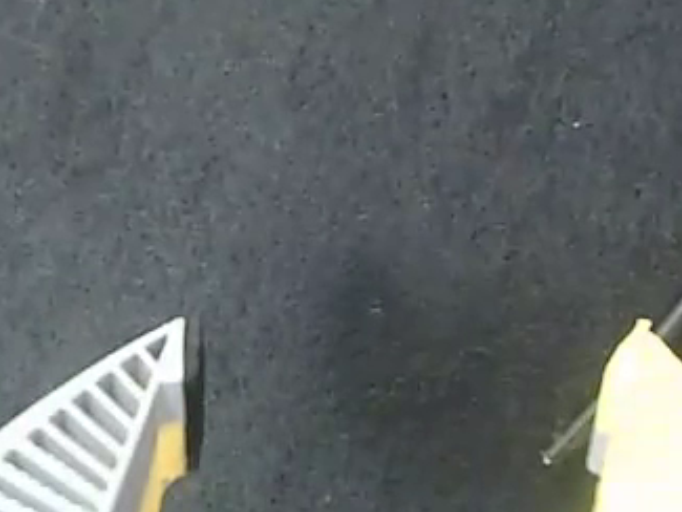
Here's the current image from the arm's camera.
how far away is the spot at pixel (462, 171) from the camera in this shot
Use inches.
6.0 inches

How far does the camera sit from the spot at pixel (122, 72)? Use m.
0.152 meters

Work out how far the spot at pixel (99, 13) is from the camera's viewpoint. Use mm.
151 millimeters

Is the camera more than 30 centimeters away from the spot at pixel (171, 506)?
no

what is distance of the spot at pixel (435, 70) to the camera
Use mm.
152 millimeters

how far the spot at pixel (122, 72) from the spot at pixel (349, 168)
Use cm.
4.0 centimeters

